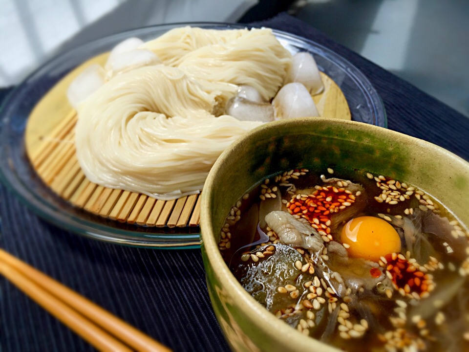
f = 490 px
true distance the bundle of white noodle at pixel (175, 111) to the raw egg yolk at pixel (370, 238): 183 millimeters
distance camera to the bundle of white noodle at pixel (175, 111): 331 millimeters
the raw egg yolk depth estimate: 189 millimeters
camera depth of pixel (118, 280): 251 millimeters
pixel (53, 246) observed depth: 273 millimeters
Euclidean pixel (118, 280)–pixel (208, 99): 141 millimeters
